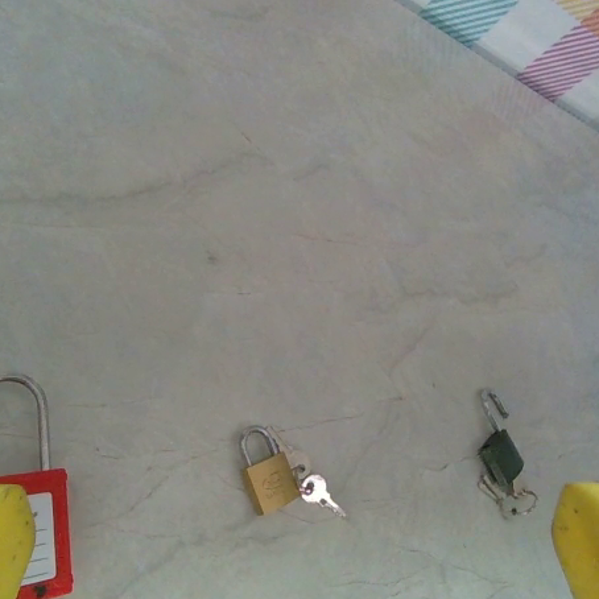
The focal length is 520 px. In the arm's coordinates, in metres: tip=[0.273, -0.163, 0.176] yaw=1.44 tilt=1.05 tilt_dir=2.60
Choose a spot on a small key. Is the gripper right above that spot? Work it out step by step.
Small key: pixel (322, 496)
Where the gripper would land: (71, 548)
Error right in the image ≈ 0.124 m
Error up in the image ≈ 0.027 m
Image right, in the arm's axes = (cos(yaw), sin(yaw)) = (cos(1.44), sin(1.44)) = (0.130, 0.991)
Image up, in the arm's axes = (-sin(yaw), cos(yaw)) = (-0.991, 0.130)
Move = error right × image right + error up × image up = 0.124 × (0.130, 0.991) + 0.027 × (-0.991, 0.130) = (-0.011, 0.126) m
New position = tip + move = (0.273, -0.163) + (-0.011, 0.126) = (0.262, -0.037) m
Length of the move = √((-0.011)² + 0.126²) = 0.126 m
Lined up (within 0.02 m)? 0.126 ≥ 0.02, so no
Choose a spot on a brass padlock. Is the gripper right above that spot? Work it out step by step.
Brass padlock: pixel (267, 475)
Where the gripper would land: (71, 548)
Error right in the image ≈ 0.085 m
Error up in the image ≈ 0.034 m
Image right, in the arm's axes = (cos(yaw), sin(yaw)) = (cos(1.44), sin(1.44)) = (0.130, 0.991)
Image up, in the arm's axes = (-sin(yaw), cos(yaw)) = (-0.991, 0.130)
Move = error right × image right + error up × image up = 0.085 × (0.130, 0.991) + 0.034 × (-0.991, 0.130) = (-0.023, 0.089) m
New position = tip + move = (0.273, -0.163) + (-0.023, 0.089) = (0.250, -0.074) m
Length of the move = √((-0.023)² + 0.089²) = 0.092 m
Lined up (within 0.02 m)? 0.092 ≥ 0.02, so no
